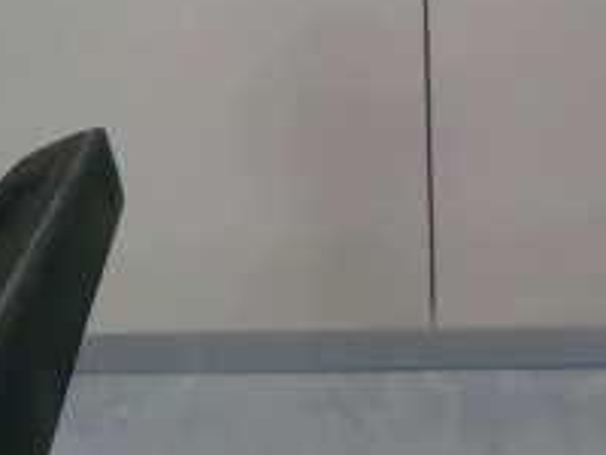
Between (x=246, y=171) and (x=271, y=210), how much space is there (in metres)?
0.043

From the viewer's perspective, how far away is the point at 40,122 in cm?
77.2

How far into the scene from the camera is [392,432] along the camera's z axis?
95.3 centimetres

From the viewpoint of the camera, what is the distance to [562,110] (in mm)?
721

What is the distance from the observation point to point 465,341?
0.975m

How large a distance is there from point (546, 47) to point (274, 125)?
212 mm

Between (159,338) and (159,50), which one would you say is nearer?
(159,50)

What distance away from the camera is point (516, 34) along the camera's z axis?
0.683m

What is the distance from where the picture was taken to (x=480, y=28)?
0.683 m

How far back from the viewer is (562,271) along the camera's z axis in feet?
2.725

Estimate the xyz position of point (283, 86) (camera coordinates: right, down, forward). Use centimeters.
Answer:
(-1.2, -10.4, 73.2)

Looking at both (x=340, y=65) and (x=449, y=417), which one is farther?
(x=449, y=417)

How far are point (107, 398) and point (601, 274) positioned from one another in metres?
0.513

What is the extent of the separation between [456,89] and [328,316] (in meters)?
0.264

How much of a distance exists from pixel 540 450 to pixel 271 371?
28.5 centimetres

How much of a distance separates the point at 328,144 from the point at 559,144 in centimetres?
17.7

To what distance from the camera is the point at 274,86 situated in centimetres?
73.3

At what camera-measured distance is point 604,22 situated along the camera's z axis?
2.198 ft

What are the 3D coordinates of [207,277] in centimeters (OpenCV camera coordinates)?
(-7.9, 4.3, 86.8)

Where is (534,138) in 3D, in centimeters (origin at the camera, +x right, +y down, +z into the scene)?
(17.9, -6.8, 74.1)
